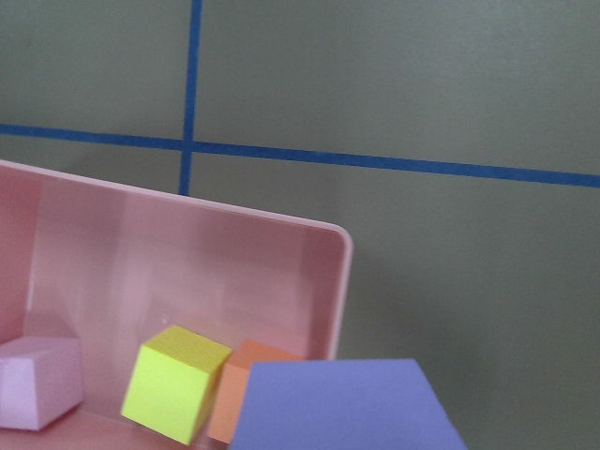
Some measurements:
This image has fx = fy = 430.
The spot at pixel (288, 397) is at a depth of 5.4 in.
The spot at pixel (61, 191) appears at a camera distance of 16.9 in.
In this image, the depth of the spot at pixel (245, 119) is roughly 15.7 in.
